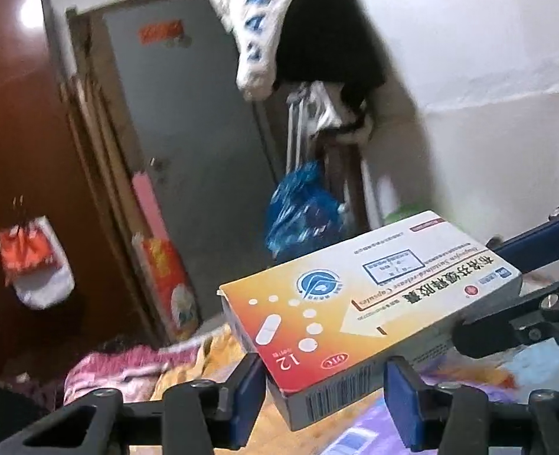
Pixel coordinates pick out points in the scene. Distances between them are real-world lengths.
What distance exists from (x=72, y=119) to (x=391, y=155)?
1.619 meters

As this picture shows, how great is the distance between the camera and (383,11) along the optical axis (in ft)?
3.913

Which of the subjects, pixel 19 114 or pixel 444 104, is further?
pixel 19 114

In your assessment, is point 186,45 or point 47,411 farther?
point 186,45

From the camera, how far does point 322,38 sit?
47.41 inches

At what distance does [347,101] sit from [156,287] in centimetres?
156.6

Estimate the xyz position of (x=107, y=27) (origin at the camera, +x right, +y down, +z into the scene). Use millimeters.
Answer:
(-1030, -1185, 2268)

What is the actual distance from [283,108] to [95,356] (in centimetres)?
171.0

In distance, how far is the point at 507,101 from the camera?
35.17 inches

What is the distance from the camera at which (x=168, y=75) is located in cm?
241.5

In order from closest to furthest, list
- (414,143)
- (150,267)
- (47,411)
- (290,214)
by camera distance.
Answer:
(47,411) → (414,143) → (290,214) → (150,267)

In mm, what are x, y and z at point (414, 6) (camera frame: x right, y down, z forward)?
(353, -617, 1061)

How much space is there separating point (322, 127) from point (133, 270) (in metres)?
1.421

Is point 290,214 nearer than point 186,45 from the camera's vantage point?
Yes

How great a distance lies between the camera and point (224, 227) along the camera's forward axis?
262.3cm

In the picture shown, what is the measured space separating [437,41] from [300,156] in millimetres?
923

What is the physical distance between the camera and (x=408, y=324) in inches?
6.26

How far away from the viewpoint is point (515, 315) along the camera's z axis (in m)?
0.147

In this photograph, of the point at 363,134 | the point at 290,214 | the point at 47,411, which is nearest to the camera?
the point at 47,411

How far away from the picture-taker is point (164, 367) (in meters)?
1.121

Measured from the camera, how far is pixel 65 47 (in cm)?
236.3

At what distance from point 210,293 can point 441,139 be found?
179.6 cm

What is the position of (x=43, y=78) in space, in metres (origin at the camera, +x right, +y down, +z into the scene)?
(-1.212, -0.775, 1.926)
